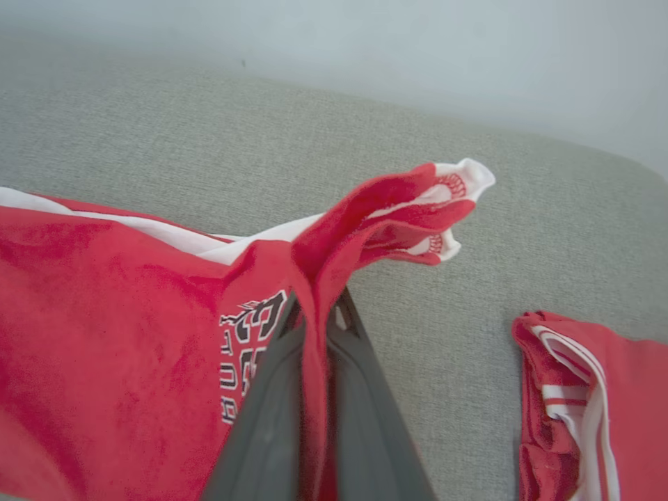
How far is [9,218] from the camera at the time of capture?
190 millimetres

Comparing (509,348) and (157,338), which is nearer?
(157,338)

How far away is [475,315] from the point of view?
0.222m

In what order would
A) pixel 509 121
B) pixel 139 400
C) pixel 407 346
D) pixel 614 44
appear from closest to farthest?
1. pixel 139 400
2. pixel 407 346
3. pixel 614 44
4. pixel 509 121

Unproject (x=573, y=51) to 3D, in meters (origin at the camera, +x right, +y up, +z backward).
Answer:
(0.265, 0.220, -0.389)

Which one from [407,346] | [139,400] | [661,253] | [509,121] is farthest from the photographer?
[509,121]

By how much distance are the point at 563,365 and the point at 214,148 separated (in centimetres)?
27.4

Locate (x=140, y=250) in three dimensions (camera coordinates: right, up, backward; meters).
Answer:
(-0.111, 0.000, -0.194)

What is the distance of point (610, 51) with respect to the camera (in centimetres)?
38.2

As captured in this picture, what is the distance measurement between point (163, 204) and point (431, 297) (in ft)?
0.626

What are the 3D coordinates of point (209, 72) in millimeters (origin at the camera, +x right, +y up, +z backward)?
(-113, 161, -320)

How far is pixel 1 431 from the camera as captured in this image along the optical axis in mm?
149

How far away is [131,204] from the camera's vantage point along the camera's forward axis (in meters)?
0.232

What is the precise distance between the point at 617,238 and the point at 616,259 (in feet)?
0.074

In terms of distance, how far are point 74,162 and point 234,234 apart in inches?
5.22

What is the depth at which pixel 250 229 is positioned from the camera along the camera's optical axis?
232 millimetres

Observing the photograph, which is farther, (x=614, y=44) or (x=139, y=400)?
(x=614, y=44)

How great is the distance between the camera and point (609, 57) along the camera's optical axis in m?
0.386

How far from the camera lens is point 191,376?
0.558ft

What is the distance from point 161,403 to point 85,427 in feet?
0.121

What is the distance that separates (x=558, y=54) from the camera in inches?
15.56

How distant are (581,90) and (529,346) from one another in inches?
15.01

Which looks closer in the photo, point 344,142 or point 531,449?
point 531,449
